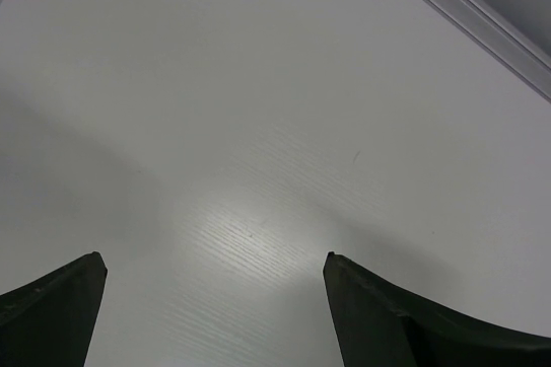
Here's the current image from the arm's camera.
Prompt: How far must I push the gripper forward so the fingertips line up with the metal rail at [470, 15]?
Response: 34 centimetres

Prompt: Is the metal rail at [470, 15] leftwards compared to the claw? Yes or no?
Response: no

